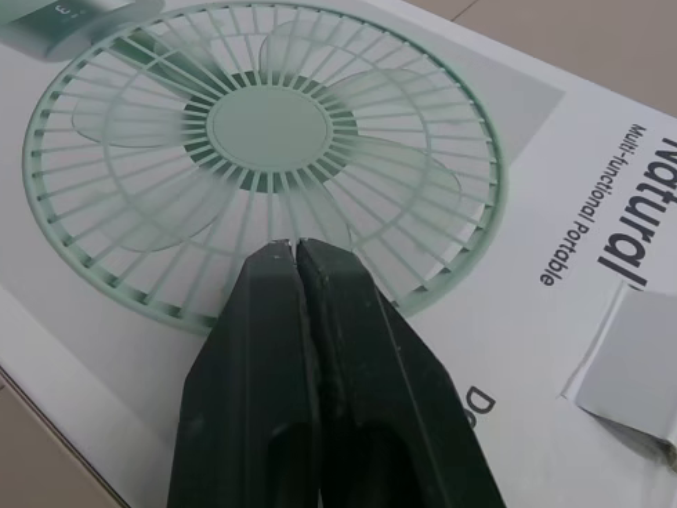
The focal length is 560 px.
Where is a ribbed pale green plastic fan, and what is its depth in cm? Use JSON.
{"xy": [217, 130], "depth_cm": 13.1}
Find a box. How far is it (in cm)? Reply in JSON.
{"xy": [100, 93], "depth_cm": 13.7}
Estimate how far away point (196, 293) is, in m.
0.103
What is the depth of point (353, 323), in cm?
7.2
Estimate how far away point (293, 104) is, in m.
0.139
